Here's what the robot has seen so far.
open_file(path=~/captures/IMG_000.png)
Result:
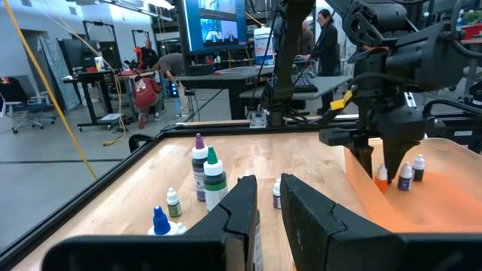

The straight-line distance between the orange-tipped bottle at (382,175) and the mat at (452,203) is 103 mm.
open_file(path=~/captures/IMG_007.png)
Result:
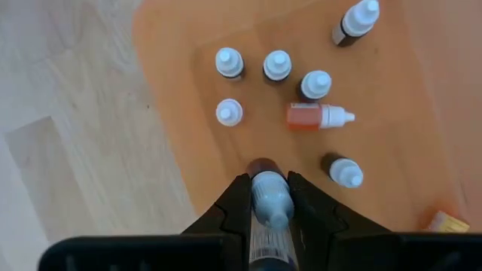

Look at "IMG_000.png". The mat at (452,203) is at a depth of 375 mm.
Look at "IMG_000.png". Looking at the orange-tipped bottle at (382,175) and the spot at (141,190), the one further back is the spot at (141,190).
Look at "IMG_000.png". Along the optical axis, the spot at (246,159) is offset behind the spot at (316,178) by 107 mm.
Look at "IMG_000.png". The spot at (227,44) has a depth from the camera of 1504 mm.
